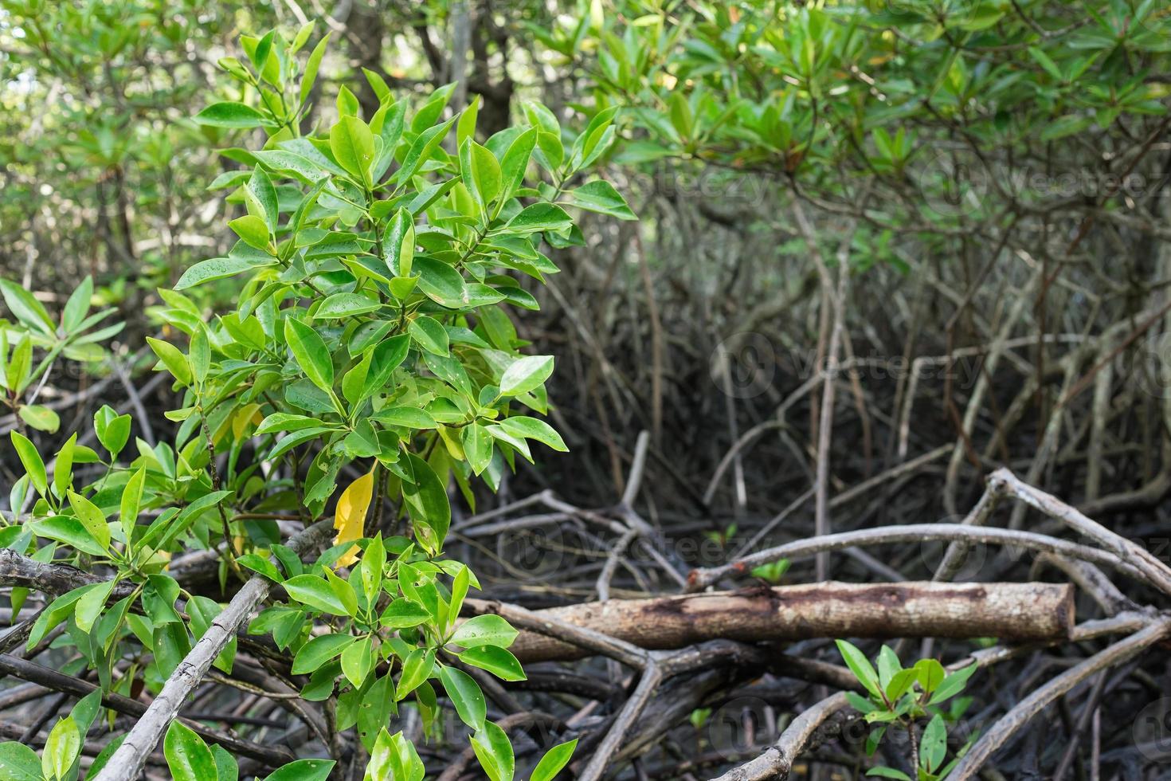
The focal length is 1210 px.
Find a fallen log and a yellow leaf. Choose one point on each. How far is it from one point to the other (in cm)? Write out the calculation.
Fallen log: at (814, 614), depth ≈ 167.3 cm
Yellow leaf: at (353, 516), depth ≈ 131.4 cm
Gap across the image ≈ 59.5 cm
Depth gap = 167.3 − 131.4 = 35.9 cm
Total distance = √(gap across the image² + depth gap²) = √(59.5² + 35.9²) = 69.5 cm
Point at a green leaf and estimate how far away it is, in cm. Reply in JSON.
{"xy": [426, 504], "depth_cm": 130.3}
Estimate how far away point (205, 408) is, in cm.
126.6
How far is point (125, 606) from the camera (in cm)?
120.5
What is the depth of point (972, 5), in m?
1.944
